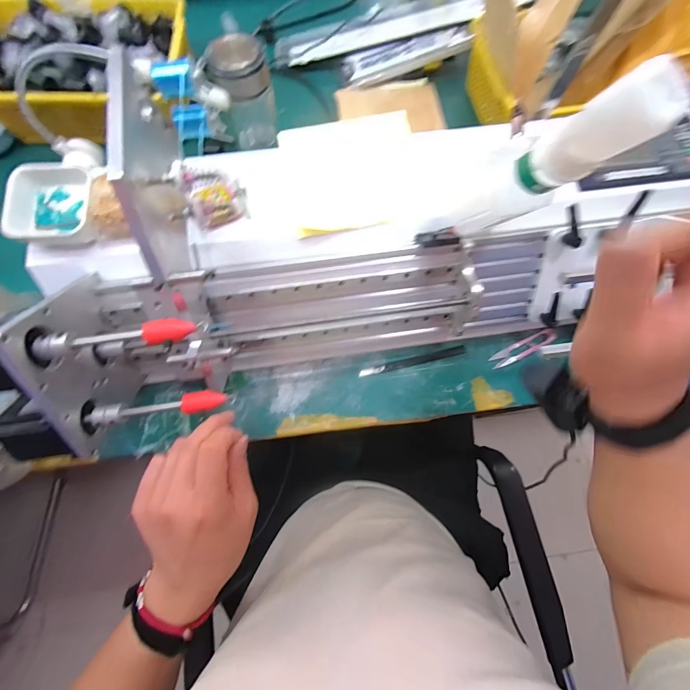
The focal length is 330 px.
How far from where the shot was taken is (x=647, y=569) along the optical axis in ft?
0.907

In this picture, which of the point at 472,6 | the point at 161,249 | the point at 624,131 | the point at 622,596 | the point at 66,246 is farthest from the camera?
the point at 472,6

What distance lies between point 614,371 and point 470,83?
2.180 ft

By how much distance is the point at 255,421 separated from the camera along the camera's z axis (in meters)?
0.439

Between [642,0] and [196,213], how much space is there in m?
0.608

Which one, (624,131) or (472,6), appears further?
(472,6)

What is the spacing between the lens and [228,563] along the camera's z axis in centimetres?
28.8

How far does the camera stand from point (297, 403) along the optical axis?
44.8cm

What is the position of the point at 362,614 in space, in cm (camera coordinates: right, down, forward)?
(1.3, 20.3, 24.6)

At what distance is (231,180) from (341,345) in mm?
237

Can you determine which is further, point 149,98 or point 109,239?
point 109,239

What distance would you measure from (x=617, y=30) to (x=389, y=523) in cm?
71.5

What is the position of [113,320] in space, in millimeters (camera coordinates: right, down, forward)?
(-267, -28, 377)

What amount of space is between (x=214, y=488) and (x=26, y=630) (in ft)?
6.897

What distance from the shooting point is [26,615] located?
1408mm

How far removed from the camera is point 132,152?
24.3 centimetres

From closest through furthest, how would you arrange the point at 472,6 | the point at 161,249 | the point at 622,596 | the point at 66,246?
the point at 161,249, the point at 622,596, the point at 66,246, the point at 472,6

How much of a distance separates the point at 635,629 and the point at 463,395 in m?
0.257

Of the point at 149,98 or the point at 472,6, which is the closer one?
the point at 149,98

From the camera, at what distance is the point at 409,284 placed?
0.376 meters

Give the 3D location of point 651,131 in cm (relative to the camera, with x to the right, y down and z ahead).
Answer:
(16.2, -11.3, 17.3)

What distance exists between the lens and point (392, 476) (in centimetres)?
64.9

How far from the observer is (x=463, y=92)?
624 millimetres
